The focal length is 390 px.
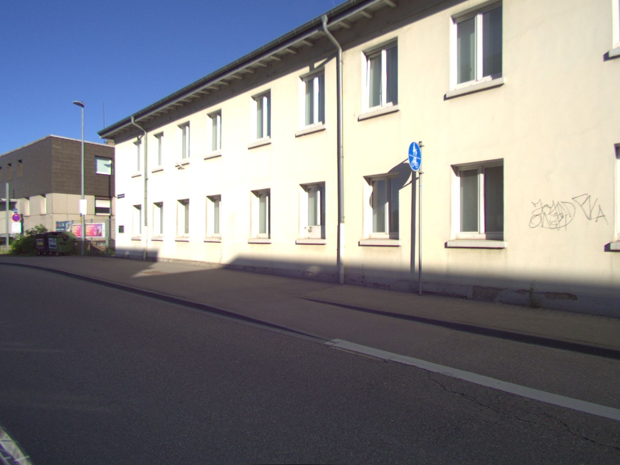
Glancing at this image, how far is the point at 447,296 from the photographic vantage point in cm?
810

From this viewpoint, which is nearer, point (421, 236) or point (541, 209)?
point (541, 209)

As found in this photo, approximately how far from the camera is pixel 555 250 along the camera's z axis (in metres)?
6.85

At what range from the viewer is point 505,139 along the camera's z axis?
7347mm

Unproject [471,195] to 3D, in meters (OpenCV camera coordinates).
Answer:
(3.42, -0.76, 8.31)

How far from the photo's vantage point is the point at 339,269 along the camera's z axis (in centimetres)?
1004

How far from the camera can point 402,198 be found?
9268mm

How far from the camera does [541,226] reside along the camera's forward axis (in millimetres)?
6999

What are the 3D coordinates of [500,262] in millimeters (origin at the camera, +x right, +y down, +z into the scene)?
(3604, 556, 7449)

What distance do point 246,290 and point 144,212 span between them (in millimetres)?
10633

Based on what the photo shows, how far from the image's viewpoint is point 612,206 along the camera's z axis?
20.7ft

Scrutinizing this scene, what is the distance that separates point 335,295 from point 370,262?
136cm

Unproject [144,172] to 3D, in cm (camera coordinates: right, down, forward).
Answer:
(-764, -268, 1764)

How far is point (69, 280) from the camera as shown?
12.4 metres

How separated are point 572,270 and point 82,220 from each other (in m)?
23.6

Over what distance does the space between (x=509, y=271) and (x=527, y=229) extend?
0.81 metres

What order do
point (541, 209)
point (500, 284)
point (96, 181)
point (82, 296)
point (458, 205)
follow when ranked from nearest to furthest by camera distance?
point (541, 209), point (500, 284), point (458, 205), point (82, 296), point (96, 181)

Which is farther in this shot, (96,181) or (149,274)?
(96,181)

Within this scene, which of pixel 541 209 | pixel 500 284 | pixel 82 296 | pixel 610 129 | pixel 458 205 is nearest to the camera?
pixel 610 129

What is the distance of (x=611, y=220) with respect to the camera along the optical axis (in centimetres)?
633

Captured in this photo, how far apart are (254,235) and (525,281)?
7960 mm

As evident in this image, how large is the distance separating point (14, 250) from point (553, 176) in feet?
100

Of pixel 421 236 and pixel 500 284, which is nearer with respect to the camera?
pixel 500 284
